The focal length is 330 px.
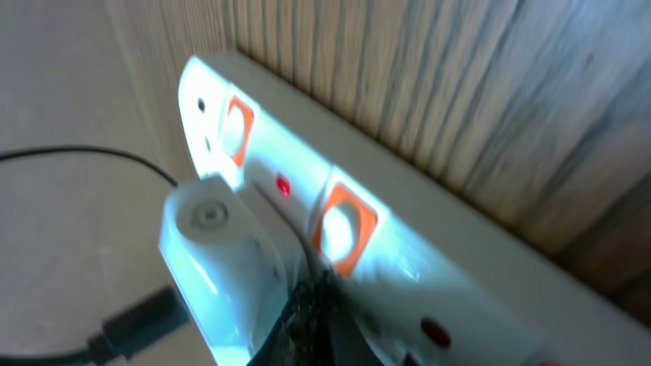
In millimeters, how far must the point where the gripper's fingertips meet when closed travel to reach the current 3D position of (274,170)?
41

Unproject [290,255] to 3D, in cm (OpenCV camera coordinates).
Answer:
(-0.9, 2.0, 8.9)

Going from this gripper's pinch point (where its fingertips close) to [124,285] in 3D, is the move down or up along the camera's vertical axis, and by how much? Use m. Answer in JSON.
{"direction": "down", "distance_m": 0.144}

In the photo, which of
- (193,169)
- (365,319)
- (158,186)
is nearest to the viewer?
(365,319)

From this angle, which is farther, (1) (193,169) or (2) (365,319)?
(1) (193,169)

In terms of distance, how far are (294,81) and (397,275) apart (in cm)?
7.6

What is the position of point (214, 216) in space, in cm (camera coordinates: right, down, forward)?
(-2.9, 0.9, 8.9)

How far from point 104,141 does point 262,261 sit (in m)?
0.407

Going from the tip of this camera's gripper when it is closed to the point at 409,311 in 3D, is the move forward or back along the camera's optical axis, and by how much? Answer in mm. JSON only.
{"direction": "back", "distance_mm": 21}

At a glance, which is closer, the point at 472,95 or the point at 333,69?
the point at 472,95

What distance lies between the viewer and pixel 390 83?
8.5 cm

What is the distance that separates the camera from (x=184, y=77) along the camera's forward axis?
13.8 cm

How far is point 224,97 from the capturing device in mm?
118

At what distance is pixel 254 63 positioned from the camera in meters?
0.131

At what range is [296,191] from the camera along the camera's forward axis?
0.311 ft

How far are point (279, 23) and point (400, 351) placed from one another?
105 mm

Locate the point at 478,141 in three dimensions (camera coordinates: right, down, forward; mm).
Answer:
(34, -9, 72)

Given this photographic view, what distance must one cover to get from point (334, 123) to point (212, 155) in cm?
6.2

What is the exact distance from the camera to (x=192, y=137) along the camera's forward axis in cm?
15.1

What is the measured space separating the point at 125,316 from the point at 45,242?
1.517 feet

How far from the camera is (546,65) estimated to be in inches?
2.26

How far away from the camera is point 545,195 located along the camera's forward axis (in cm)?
6.5

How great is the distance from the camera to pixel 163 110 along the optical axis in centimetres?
30.1

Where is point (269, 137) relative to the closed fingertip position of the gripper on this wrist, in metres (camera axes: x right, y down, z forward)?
(-0.016, -0.048, 0.007)

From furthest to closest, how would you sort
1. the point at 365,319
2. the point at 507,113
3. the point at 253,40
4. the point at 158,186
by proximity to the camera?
the point at 158,186 → the point at 253,40 → the point at 365,319 → the point at 507,113

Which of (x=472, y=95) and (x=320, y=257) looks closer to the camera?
(x=472, y=95)

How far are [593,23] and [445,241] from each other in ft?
0.146
